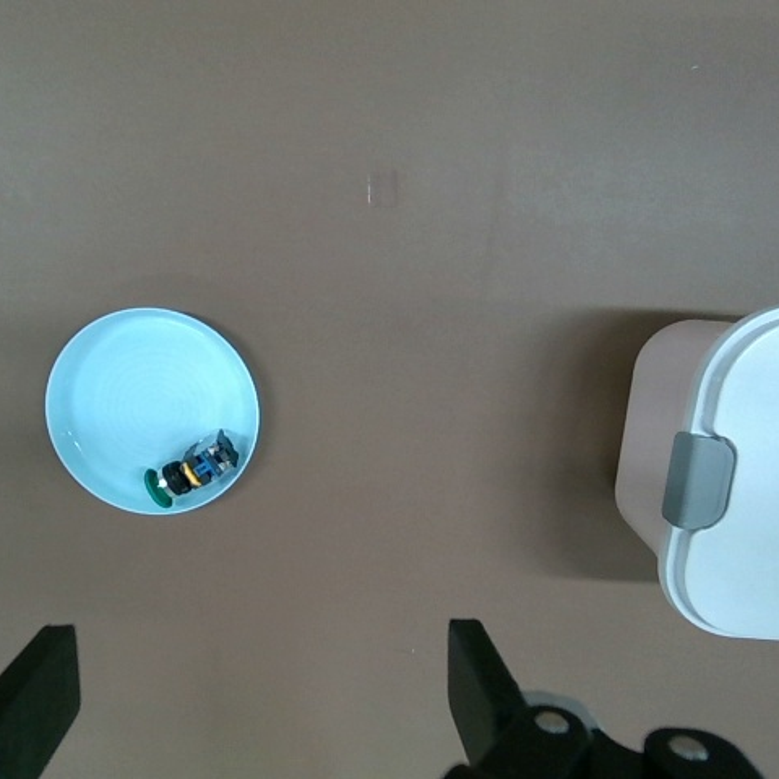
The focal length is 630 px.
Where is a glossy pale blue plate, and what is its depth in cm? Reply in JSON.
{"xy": [114, 390], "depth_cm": 56.1}
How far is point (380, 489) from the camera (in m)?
0.58
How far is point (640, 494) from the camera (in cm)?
51.4
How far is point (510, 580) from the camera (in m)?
0.60
